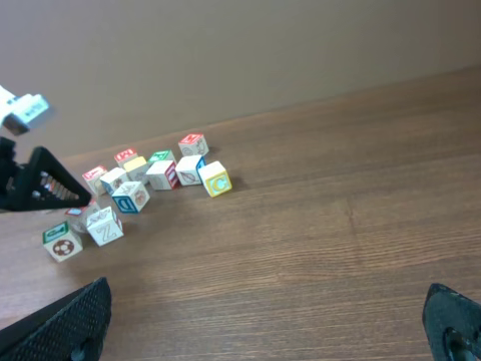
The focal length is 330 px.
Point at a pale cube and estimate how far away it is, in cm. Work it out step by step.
Pixel: (104, 226)
Endpoints: (97, 212), (111, 240)
Span in pixels = √((111 - 97)² + (240 - 212)²) = 31 px
True span ≈ 3.8 cm
Distance from the camera = focal length × true span / span in pixels = 330 × 3.8 / 31 = 40.5 cm
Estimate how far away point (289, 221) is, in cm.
34.8
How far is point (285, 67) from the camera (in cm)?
55.9
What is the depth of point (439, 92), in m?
0.51
